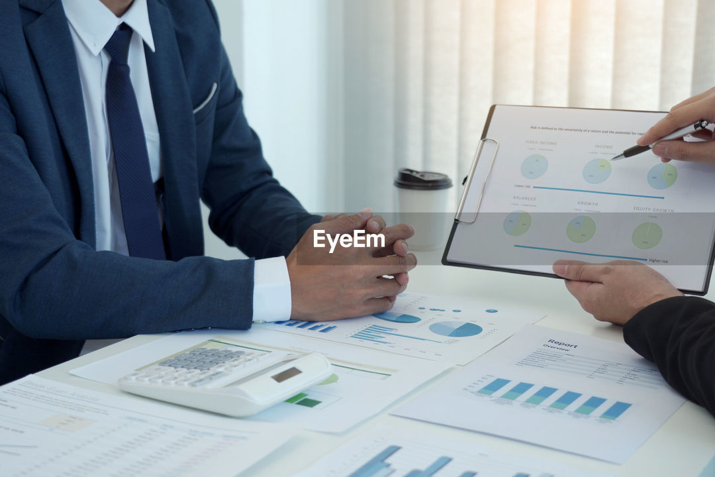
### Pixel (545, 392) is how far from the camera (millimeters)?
1004 mm, roughly.

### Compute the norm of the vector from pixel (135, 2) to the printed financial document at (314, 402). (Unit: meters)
Close to 0.649 m.

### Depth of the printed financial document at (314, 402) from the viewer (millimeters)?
The printed financial document at (314, 402) sits about 981 mm away.

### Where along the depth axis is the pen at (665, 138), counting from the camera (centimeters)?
It's about 122.3 cm away.

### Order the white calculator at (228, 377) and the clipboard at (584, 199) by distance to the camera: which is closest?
It looks like the white calculator is nearer.

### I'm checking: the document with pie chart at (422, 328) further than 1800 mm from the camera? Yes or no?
No

